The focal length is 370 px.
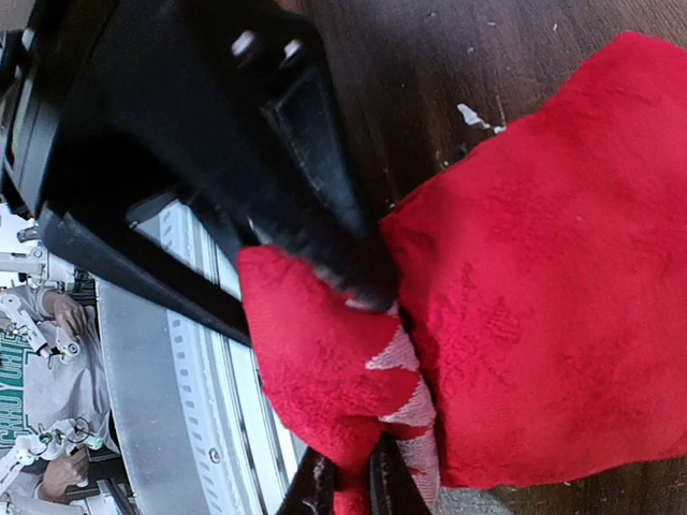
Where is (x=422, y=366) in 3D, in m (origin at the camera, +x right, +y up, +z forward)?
(0.018, -0.027, 0.084)

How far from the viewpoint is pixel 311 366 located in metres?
0.08

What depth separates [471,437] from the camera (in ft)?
0.25

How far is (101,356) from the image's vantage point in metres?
0.71

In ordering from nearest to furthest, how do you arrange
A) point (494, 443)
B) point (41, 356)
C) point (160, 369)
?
point (494, 443) < point (160, 369) < point (41, 356)

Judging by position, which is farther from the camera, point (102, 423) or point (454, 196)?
point (102, 423)

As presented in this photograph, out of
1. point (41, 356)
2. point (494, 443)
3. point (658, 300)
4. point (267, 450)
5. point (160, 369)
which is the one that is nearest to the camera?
point (658, 300)

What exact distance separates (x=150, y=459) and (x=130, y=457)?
0.16m

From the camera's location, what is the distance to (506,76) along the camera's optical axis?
81 mm

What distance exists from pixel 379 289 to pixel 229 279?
4.63 inches

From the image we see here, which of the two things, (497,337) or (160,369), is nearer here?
(497,337)

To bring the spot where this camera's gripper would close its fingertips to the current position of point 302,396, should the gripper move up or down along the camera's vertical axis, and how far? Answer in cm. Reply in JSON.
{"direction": "up", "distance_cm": 2.2}

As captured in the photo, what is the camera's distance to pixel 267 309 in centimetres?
8.5

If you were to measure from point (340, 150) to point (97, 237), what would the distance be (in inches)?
2.48

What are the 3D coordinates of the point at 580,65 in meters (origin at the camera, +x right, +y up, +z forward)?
(0.056, 0.046, 0.067)

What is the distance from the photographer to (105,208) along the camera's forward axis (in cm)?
7.7

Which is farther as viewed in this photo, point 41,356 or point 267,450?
point 41,356

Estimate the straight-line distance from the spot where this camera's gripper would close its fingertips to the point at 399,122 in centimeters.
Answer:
9.7

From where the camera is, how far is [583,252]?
0.206 ft

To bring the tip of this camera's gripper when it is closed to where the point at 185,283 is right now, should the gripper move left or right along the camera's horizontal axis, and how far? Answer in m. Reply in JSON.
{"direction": "left", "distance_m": 0.043}

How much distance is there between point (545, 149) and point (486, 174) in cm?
1.5

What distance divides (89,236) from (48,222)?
0.01 m

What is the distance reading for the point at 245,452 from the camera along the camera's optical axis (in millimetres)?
168

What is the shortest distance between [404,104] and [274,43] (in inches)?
1.80

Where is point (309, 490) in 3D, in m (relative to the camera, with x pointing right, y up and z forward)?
(-0.008, -0.048, 0.064)

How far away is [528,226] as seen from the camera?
2.75 inches

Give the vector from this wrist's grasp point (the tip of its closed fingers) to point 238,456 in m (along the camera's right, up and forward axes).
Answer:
(-0.061, -0.056, 0.081)
